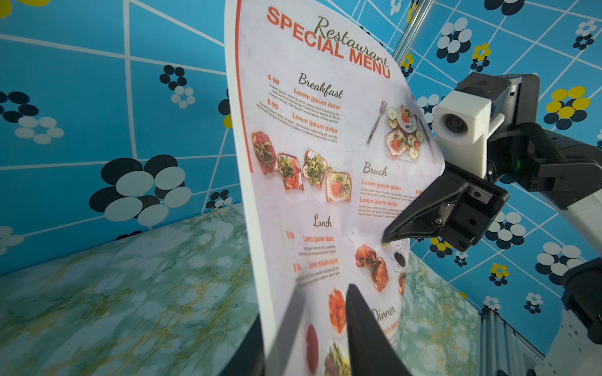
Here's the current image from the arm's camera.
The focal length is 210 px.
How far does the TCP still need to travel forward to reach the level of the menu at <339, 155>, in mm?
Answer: About 94 mm.
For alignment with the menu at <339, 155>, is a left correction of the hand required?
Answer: no
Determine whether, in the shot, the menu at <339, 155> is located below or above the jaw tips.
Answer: Above.
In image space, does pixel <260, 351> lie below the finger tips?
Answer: Yes.
